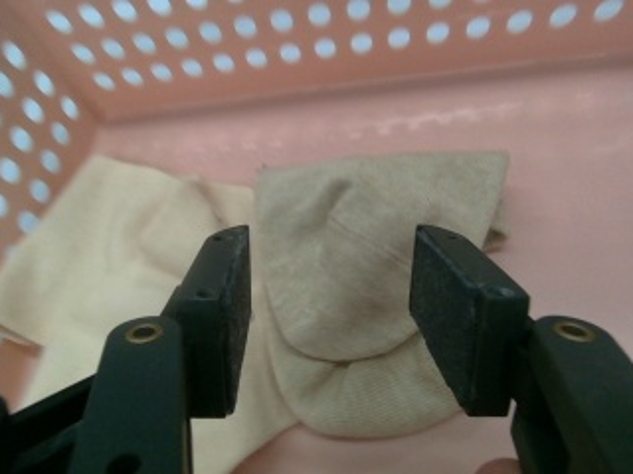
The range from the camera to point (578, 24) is 16.5 cm.
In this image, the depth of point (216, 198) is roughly 16.7 cm.
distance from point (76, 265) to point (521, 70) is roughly 19.5 cm
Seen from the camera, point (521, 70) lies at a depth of 18.0 cm.
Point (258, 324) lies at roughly 13.8 cm from the camera.
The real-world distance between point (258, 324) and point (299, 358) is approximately 1.7 cm.
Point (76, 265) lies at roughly 16.0 cm from the camera.
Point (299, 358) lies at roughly 13.3 cm from the camera.
